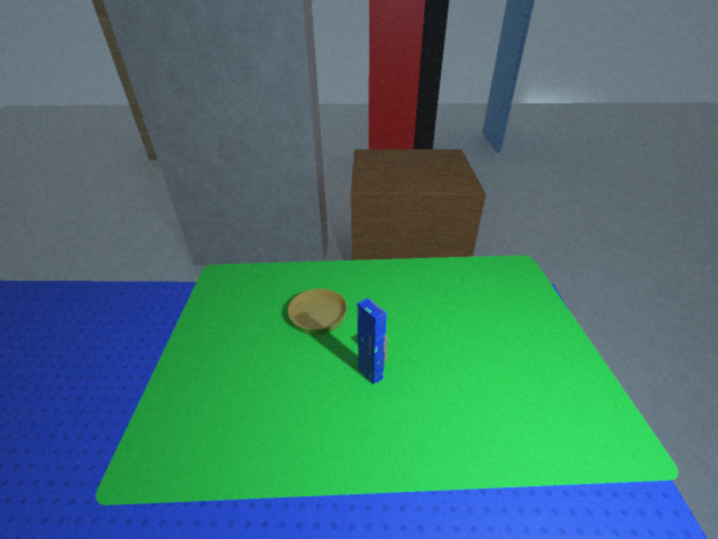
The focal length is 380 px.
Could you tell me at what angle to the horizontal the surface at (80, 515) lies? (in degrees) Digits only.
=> 0
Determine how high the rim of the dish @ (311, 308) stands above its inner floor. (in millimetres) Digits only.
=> 14
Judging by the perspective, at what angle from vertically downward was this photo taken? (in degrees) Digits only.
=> 52
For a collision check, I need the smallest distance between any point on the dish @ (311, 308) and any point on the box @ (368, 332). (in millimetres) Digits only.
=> 82
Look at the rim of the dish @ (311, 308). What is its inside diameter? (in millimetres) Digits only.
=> 96
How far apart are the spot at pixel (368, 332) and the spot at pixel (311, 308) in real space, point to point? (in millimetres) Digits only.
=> 197
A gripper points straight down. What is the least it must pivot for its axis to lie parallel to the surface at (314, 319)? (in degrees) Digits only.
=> 90
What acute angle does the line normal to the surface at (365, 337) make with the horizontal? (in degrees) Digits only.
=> 0
